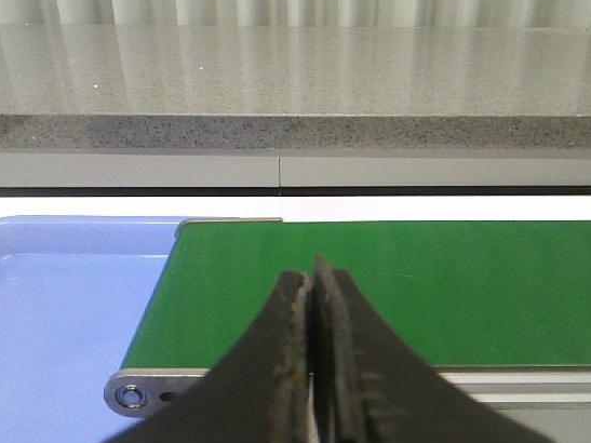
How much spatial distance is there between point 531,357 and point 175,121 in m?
0.410

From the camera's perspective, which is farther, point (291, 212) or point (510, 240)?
point (291, 212)

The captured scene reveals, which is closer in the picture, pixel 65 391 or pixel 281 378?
pixel 281 378

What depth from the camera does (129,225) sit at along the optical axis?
1.570 ft

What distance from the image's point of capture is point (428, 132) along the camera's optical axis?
55.9cm

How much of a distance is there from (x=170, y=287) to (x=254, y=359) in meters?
0.266

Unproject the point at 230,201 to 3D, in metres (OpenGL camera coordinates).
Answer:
(-0.071, 0.022, -0.584)

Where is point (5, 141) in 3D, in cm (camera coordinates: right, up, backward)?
(-30.6, 8.6, -56.8)

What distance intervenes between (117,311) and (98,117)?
233mm

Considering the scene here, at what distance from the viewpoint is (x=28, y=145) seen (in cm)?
57.2

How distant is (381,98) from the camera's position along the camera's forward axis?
59.7 cm

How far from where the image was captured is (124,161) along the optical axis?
0.587 meters

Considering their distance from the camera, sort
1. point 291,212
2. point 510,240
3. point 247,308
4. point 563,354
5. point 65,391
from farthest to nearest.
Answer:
point 291,212
point 510,240
point 65,391
point 247,308
point 563,354

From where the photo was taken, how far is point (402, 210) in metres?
0.551

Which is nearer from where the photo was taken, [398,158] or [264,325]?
[264,325]

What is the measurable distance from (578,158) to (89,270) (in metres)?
0.512

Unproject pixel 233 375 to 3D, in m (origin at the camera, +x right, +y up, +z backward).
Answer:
(-0.008, -0.021, -0.074)

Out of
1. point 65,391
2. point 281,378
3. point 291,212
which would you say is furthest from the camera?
point 291,212

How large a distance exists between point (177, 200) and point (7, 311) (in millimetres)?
212

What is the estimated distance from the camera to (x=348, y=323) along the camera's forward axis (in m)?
0.088

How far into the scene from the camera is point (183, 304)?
12.55 inches

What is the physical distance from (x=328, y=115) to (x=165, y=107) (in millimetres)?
177

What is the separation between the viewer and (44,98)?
0.599 m
